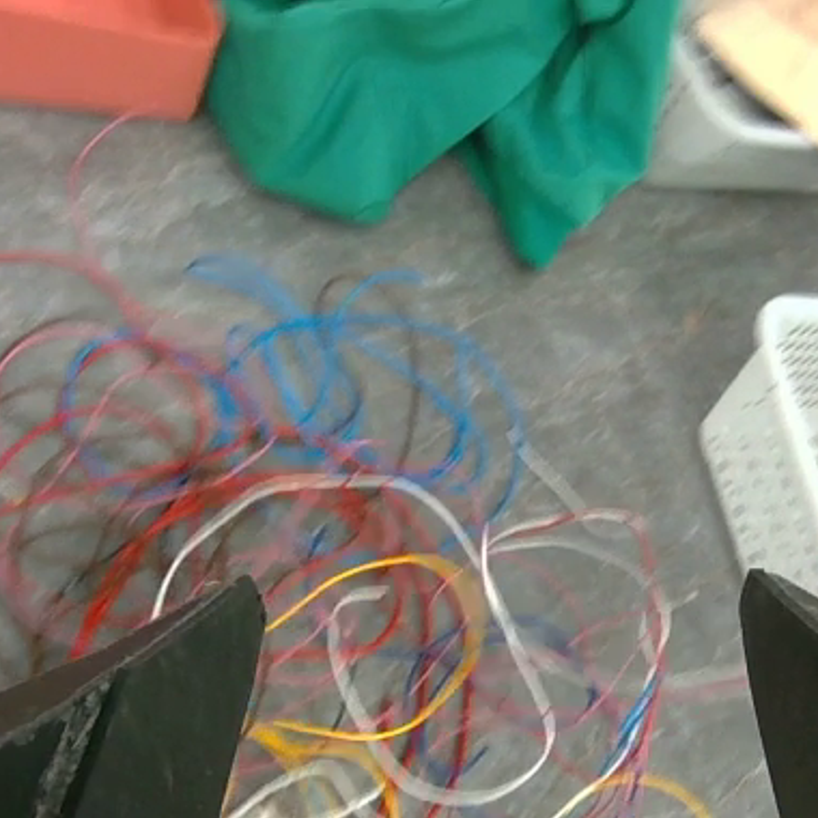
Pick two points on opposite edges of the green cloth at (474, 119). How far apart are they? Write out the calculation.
Actual span ≈ 26.2 cm
Edge pixels: (216, 119), (653, 119)
Span in pixels = 653 - 216 = 437 px
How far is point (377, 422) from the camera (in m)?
0.446
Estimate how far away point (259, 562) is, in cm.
38.3
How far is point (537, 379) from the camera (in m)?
0.515
